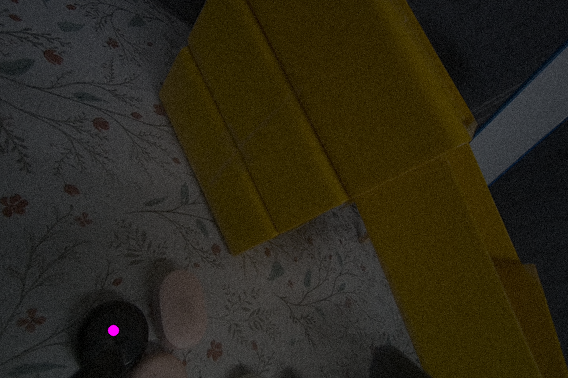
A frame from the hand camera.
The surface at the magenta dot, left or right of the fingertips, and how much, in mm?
92 millimeters left

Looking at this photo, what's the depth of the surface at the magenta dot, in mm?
185 millimeters

